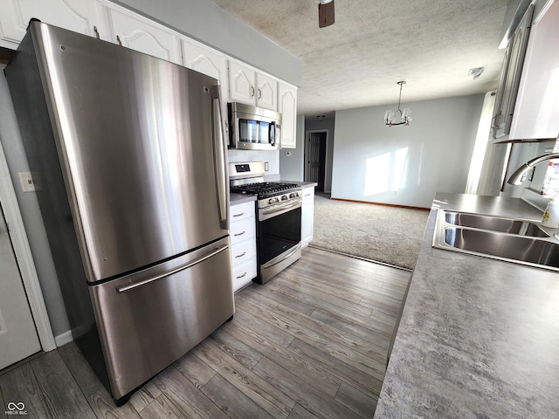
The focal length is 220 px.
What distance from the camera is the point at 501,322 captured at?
1.97ft

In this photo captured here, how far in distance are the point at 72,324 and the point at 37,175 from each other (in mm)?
988

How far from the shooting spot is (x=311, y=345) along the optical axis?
1.59 meters

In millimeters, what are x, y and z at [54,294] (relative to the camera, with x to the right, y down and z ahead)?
(-1532, 580, 1531)

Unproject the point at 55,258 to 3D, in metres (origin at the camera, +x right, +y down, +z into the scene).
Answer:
(-1.42, 0.31, 1.43)

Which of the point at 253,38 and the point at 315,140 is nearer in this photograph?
the point at 253,38

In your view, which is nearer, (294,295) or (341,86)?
(294,295)

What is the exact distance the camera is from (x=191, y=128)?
127 cm

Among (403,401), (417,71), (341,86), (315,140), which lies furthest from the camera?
(315,140)

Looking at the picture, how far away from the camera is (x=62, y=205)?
1.07 meters

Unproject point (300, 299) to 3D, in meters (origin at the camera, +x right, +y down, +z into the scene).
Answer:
(0.19, 0.83, 2.08)

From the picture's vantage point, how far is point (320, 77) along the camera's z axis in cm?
344

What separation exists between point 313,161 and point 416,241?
5185mm

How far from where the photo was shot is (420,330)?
576 mm

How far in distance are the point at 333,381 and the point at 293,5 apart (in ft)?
9.05

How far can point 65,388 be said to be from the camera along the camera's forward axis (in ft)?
4.25

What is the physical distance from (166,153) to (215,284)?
91 centimetres

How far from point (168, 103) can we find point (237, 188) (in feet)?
4.13

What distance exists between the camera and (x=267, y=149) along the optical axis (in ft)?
8.27

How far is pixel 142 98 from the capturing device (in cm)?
107

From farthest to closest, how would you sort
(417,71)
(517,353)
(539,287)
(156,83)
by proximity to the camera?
(417,71) → (156,83) → (539,287) → (517,353)

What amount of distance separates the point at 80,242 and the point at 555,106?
2.54m

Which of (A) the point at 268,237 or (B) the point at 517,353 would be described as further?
(A) the point at 268,237
